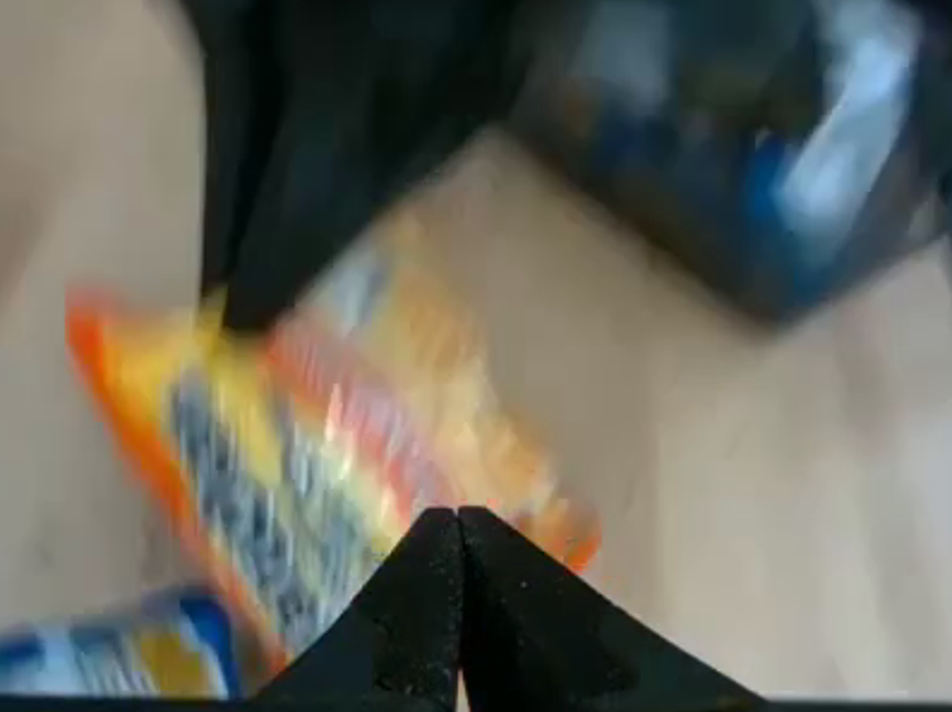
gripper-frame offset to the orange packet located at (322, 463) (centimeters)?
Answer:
2.5 cm left, 2.6 cm down, 8.2 cm forward.
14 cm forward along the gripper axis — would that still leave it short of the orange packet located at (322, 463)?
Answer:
Nope.
